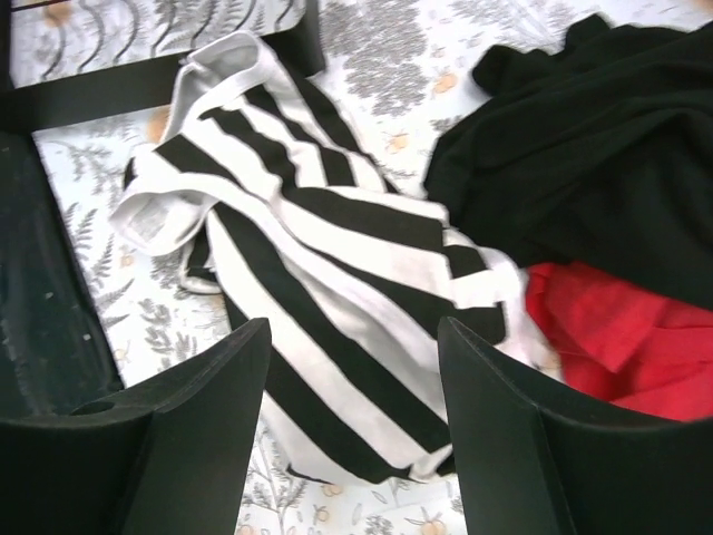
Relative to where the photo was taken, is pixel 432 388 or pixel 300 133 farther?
pixel 300 133

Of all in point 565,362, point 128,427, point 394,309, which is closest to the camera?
point 128,427

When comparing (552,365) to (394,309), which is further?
(552,365)

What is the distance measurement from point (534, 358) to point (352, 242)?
0.146 m

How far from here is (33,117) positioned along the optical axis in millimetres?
343

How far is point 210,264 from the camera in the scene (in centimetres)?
28.3

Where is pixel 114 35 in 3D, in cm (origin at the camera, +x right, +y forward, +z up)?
(-21.6, 38.4, 21.1)

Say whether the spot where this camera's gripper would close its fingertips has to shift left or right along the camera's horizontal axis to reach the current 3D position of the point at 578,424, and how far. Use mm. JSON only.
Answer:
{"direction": "right", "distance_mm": 32}

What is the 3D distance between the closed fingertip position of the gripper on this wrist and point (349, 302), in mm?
83

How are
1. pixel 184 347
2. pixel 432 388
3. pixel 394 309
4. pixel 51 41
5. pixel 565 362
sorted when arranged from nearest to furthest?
1. pixel 394 309
2. pixel 432 388
3. pixel 565 362
4. pixel 184 347
5. pixel 51 41

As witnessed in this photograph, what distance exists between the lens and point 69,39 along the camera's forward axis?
39.1cm

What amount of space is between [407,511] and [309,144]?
243 mm

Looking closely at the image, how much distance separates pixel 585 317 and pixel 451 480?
5.26 inches

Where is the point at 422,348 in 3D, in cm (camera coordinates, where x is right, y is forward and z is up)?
(3.0, 20.0, -3.5)

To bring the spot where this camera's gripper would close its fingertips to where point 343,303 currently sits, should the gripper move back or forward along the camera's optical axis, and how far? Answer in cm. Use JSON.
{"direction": "forward", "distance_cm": 8.5}

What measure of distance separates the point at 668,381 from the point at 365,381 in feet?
0.524

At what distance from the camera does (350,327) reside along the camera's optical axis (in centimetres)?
23.4

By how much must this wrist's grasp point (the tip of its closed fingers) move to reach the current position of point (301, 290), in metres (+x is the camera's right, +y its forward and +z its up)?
(-0.029, 0.091, 0.009)

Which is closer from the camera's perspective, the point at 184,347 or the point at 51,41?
the point at 184,347

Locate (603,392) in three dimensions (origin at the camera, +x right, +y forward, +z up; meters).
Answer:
(0.148, 0.261, -0.072)

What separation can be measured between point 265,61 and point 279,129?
4.1cm

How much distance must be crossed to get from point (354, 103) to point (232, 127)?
110mm

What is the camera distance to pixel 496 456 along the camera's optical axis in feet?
0.285

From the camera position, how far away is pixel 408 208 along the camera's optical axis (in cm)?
23.6

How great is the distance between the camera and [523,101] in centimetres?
26.3

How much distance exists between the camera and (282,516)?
0.293 metres

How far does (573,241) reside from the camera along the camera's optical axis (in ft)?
0.787
